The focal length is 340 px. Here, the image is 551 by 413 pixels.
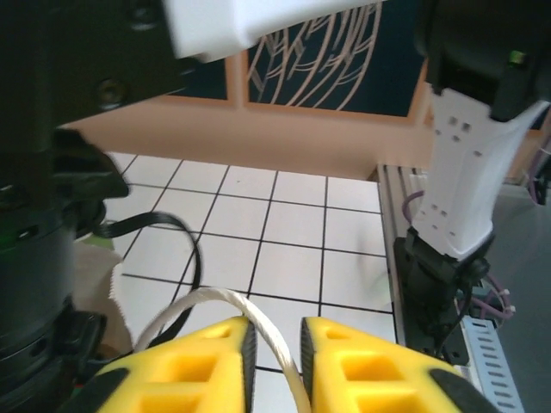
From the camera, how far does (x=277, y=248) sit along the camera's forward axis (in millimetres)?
541

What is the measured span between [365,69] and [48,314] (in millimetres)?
609

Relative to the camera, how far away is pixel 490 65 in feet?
0.656

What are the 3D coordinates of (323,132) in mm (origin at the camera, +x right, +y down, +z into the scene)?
(100, -153, 692)

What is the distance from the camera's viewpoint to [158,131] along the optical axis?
0.746 meters

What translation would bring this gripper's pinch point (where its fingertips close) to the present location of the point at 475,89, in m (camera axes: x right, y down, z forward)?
(0.133, -0.114, 0.132)

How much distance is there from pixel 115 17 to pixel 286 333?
0.423m

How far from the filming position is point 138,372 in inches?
2.49

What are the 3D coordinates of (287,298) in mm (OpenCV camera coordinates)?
(18, 126, 475)

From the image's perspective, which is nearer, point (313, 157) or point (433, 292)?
point (433, 292)

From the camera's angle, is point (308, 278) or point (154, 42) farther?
point (308, 278)

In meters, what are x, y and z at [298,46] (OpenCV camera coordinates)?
(0.043, -0.282, 0.591)

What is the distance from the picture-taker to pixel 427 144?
673mm

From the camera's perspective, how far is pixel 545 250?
55.5 cm

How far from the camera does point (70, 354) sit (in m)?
0.127

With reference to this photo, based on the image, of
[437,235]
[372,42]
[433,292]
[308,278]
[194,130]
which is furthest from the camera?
[194,130]

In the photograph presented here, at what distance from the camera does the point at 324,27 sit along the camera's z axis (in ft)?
1.849

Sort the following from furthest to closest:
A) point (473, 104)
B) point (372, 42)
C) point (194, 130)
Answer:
point (194, 130), point (372, 42), point (473, 104)

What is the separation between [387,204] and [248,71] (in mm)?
357

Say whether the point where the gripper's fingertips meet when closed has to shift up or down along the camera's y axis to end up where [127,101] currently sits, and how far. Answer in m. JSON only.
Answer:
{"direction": "up", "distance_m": 0.058}

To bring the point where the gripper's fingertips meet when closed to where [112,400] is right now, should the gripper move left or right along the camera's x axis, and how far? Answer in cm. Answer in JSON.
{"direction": "left", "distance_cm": 2.8}

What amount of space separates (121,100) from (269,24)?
0.043 metres

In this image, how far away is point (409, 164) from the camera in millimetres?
709

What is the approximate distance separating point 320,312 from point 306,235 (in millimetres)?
143

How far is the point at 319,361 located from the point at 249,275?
1.446 feet

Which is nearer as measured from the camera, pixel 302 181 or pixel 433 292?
pixel 433 292

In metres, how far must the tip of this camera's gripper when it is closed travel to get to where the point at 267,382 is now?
0.341
